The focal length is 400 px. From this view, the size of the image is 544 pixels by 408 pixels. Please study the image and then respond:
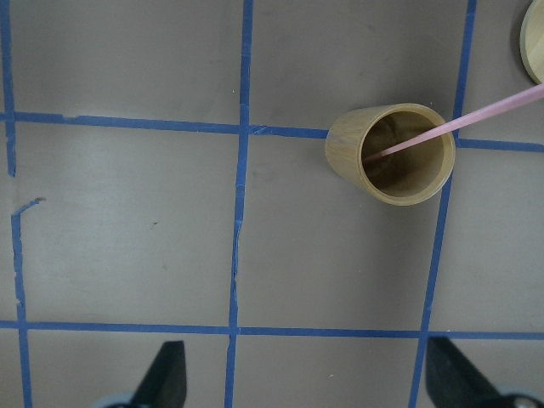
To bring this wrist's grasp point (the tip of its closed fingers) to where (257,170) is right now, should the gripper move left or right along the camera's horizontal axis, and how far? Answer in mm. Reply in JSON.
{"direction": "left", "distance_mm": 29}

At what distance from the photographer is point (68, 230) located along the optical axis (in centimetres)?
44.1

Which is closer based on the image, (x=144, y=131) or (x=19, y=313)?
(x=144, y=131)

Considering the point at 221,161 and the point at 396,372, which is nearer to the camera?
the point at 221,161

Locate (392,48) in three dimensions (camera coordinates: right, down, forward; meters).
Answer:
(0.126, -0.167, 0.422)

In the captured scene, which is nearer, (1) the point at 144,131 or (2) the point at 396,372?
(1) the point at 144,131

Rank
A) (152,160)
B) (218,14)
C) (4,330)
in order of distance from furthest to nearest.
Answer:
(4,330) > (152,160) > (218,14)

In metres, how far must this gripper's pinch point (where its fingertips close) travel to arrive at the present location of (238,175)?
0.298

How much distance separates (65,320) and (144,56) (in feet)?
1.028

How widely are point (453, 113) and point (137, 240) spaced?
383mm

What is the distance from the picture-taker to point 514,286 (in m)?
0.489

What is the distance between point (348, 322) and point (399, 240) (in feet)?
0.391

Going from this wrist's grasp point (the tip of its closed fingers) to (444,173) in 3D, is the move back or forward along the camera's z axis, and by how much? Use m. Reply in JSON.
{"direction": "forward", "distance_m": 0.164}

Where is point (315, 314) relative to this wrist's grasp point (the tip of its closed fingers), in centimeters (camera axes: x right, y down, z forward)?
(3.9, 7.7, 32.0)

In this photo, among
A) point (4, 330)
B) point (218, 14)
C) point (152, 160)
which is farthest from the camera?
point (4, 330)

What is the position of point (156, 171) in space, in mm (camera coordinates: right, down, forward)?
(-128, -36, 433)

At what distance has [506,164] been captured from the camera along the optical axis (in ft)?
1.498

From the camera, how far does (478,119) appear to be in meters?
0.282

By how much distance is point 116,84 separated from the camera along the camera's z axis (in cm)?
41.2

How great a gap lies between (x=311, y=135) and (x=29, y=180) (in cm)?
31.0

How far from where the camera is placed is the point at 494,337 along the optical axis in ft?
1.647

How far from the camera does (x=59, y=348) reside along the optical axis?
18.41 inches

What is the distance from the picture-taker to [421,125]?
1.120ft

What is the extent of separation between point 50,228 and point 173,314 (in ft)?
0.555

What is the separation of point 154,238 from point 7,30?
258 millimetres

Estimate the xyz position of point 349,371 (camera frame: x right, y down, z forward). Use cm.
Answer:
(9.6, 21.2, 49.9)

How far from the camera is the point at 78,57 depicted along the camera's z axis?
40.4 cm
